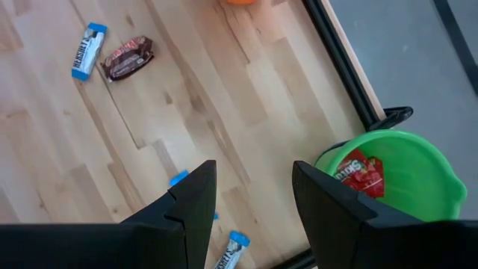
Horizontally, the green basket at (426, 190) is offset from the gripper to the right.
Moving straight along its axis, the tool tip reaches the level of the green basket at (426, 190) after 6.7 in.
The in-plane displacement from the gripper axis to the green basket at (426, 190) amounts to 9.2 in right and 4.9 in down.
